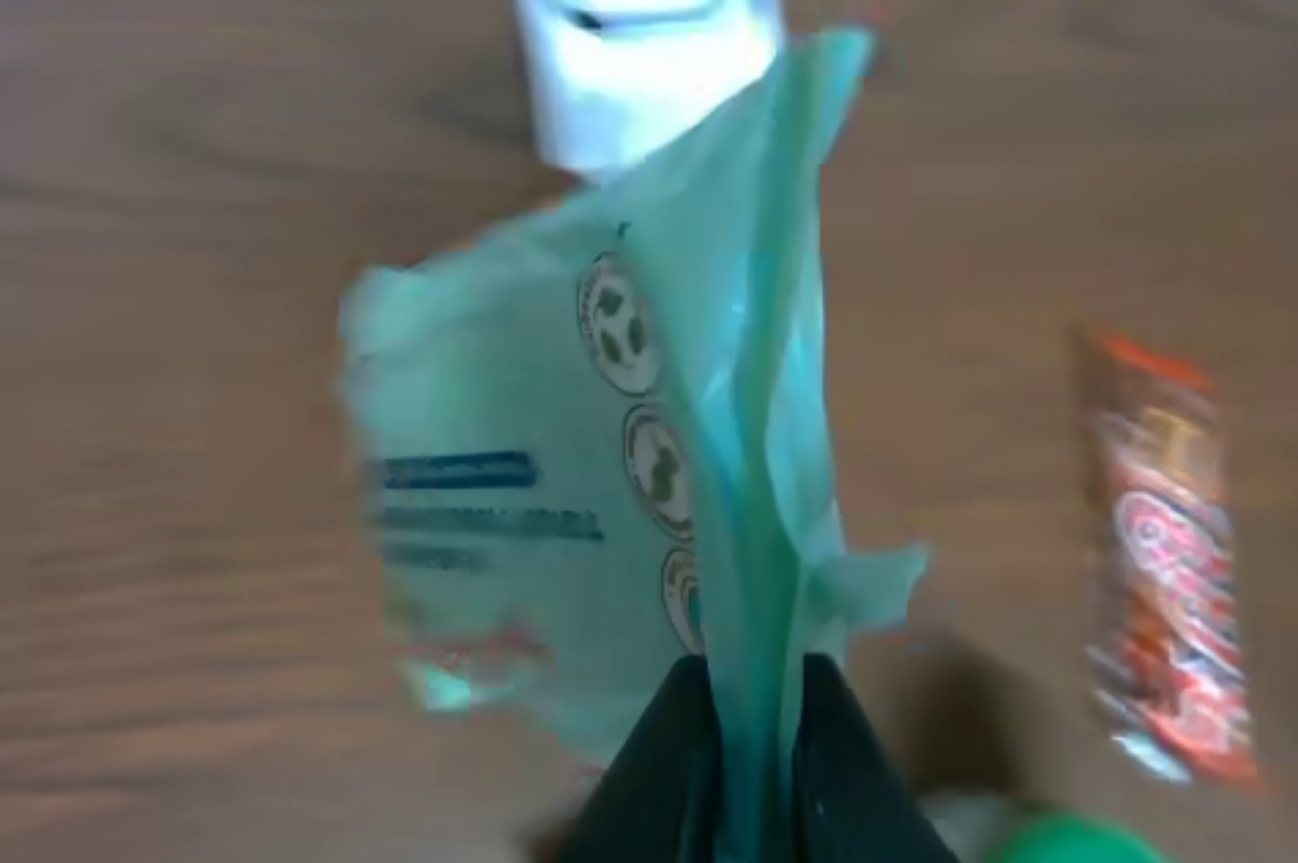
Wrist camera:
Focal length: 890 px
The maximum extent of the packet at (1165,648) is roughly 7 inches.
